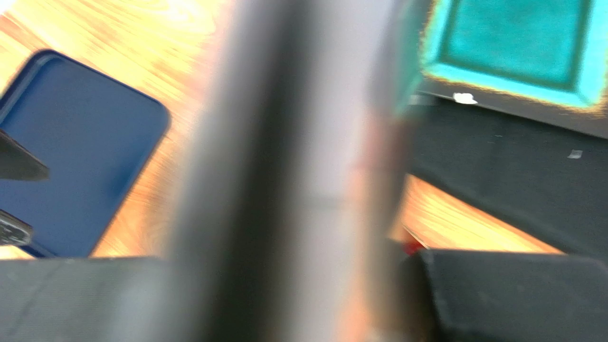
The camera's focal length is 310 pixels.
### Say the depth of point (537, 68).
I'd say 11.0 inches.

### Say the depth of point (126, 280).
I'd say 1.3 inches.

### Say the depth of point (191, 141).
I'd say 12.2 inches.

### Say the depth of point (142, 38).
I'd say 13.5 inches.

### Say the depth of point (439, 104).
I'd say 11.2 inches.

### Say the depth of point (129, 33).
I'd say 13.6 inches.

